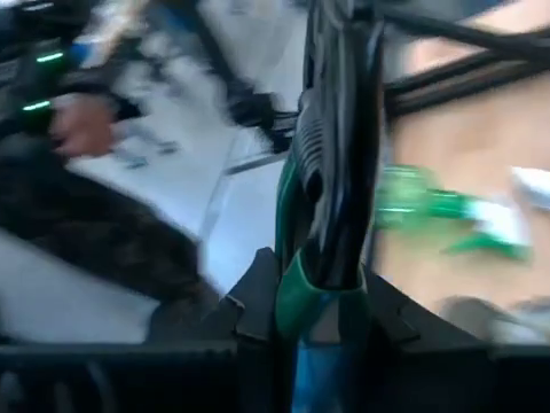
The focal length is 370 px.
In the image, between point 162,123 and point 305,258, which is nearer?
point 305,258

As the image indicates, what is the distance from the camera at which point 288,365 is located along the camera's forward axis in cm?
6.4

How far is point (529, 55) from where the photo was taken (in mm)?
484

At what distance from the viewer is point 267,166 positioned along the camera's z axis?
7.765 ft

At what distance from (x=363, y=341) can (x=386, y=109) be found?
24.45 inches

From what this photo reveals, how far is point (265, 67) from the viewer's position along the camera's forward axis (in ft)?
10.51

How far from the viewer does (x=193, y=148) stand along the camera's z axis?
10.711ft

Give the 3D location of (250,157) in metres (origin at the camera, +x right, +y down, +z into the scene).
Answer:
(-0.170, -0.336, 2.567)

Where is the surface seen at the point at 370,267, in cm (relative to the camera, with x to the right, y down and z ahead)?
(13.0, 8.3, 50.7)

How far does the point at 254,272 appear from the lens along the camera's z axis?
0.09 m

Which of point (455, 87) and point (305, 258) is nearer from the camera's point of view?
point (305, 258)

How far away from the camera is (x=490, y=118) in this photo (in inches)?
20.01

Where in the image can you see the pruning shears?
(328, 172)

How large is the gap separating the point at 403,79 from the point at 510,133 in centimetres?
21.8

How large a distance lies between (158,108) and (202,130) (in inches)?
38.57

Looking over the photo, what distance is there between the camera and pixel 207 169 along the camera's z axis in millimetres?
2878

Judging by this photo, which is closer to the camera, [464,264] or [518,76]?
[464,264]

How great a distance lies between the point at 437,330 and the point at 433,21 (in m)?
0.53
